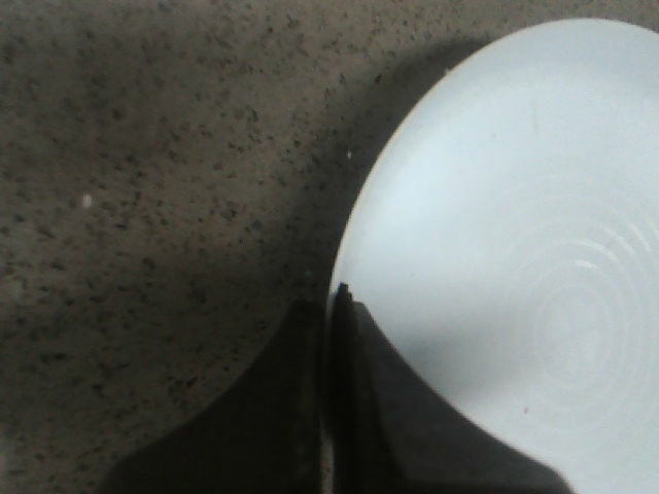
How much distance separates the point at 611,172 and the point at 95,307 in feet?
0.578

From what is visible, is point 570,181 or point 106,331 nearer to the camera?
point 106,331

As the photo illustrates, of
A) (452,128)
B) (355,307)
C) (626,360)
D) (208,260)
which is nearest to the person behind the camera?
(355,307)

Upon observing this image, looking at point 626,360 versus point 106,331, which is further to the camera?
point 626,360

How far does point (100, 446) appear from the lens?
127mm

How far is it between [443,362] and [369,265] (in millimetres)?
42

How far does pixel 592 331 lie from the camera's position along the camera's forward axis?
180 millimetres

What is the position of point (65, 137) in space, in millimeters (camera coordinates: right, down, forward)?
(-68, -22, 131)

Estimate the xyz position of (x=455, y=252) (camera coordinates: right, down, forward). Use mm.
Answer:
(41, 9, 166)

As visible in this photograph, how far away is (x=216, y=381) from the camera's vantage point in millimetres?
140

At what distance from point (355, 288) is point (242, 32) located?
8.4 centimetres

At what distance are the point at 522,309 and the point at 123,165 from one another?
0.133m

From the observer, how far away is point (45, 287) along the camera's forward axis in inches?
4.96

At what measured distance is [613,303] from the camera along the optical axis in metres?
0.184

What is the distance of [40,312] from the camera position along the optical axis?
0.125m

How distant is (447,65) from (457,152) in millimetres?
38

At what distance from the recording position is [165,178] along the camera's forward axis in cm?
14.0

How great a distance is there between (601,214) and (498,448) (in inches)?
5.63

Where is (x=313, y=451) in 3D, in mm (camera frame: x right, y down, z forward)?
(-2, 29, 65)

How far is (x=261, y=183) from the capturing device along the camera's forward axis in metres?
0.151

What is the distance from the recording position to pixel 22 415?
0.122 m

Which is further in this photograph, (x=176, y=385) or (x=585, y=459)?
(x=585, y=459)

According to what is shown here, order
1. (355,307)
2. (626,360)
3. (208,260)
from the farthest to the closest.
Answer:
(626,360), (208,260), (355,307)
